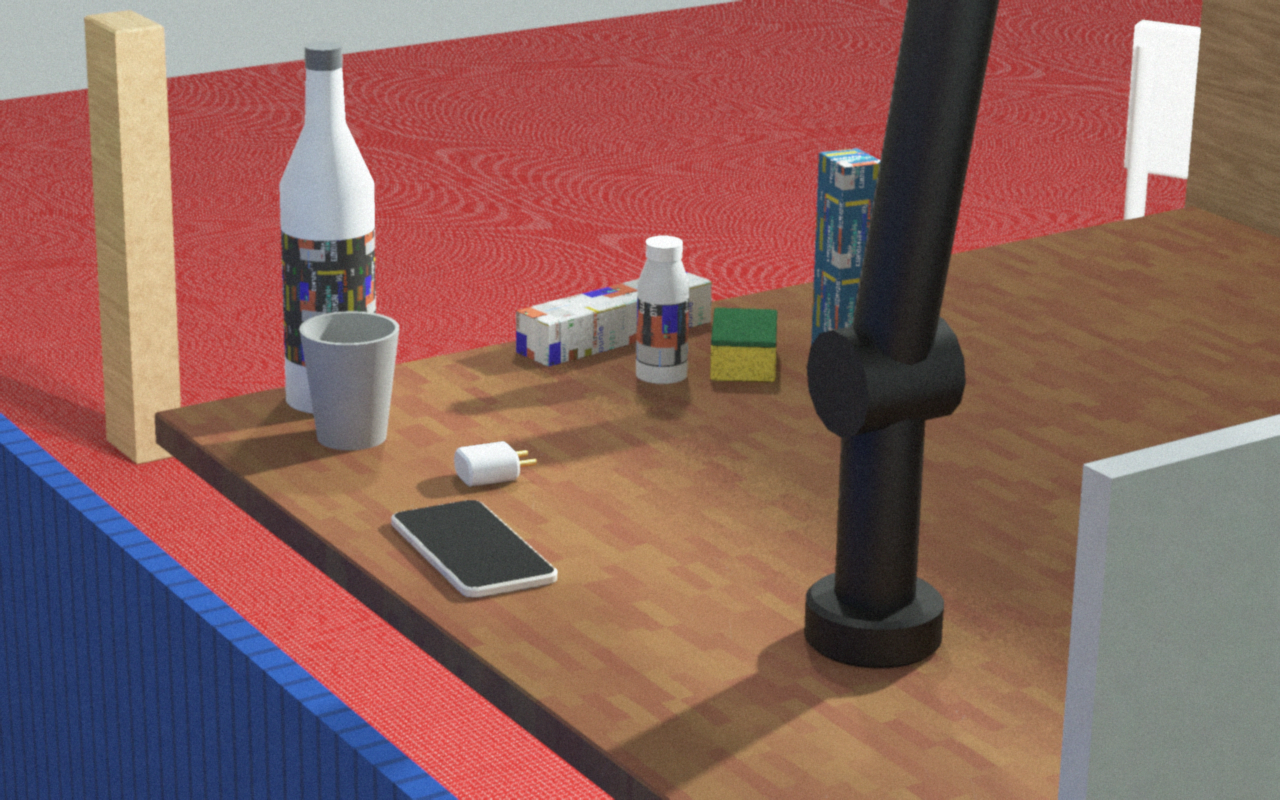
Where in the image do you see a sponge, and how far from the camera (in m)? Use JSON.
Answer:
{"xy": [743, 345], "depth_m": 2.445}

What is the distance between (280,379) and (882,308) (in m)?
3.289

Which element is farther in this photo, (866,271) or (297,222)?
(297,222)

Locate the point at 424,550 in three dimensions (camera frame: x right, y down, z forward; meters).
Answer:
(-0.157, 0.110, 2.101)

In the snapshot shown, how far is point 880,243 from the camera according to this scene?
1.848 m

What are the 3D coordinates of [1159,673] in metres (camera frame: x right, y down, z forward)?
(0.253, 0.133, 1.406)

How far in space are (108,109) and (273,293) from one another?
3.383 feet

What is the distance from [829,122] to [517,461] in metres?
4.547

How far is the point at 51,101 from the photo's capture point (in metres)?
6.760

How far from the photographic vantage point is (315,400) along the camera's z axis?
2.293m

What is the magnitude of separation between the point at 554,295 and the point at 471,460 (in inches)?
129.66

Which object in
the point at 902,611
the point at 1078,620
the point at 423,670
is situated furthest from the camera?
the point at 423,670

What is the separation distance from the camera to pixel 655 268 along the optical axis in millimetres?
2423

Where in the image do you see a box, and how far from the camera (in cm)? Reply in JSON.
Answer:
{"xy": [594, 322], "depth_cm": 250.5}

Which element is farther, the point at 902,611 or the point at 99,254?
the point at 99,254

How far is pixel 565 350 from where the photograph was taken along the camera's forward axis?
2492 mm

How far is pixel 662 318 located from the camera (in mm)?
2430

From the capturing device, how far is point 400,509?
218.9 cm

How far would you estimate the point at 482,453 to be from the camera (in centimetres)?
223.3
